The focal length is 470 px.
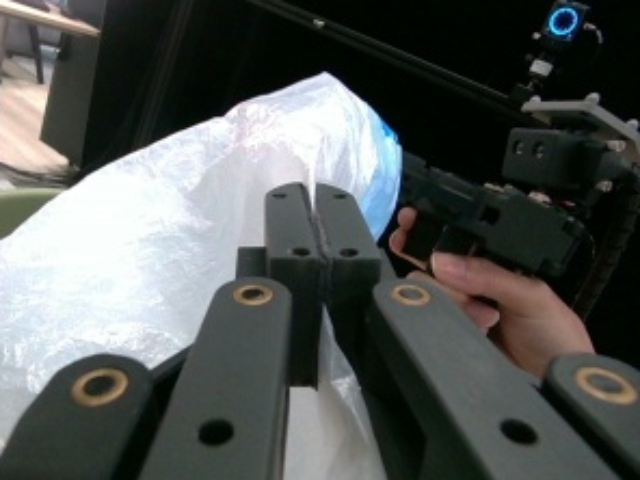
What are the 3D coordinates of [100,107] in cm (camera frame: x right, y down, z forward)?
(-82.2, -49.8, 167.9)

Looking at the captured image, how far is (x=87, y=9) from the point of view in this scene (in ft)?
5.231

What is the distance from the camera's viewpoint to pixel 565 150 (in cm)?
25.9

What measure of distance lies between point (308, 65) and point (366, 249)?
141.5 centimetres

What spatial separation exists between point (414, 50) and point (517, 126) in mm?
330

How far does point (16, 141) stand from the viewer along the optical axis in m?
2.218

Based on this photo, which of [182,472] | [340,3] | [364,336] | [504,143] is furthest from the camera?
[340,3]

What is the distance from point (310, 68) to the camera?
1.401 m

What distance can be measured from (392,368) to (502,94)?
1.173 metres

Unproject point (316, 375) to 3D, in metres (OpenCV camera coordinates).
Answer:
(-0.001, 0.027, 0.094)

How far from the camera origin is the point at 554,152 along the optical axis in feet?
0.861

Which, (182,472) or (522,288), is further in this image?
(522,288)

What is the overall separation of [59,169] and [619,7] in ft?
7.197

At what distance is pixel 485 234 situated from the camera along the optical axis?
0.772 ft

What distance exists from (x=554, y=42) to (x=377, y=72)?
1.372 feet

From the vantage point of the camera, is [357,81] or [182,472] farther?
[357,81]

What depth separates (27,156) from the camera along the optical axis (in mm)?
2131

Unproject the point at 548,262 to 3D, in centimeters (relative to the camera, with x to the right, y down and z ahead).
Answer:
(11.4, 1.1, 24.7)

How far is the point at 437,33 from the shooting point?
1.197 metres

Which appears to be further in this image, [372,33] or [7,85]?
[7,85]

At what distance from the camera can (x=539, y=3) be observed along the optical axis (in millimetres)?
1096

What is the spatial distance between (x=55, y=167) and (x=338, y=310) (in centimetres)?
245.2

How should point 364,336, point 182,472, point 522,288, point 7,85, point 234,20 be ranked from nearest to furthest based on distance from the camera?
point 182,472
point 364,336
point 522,288
point 234,20
point 7,85
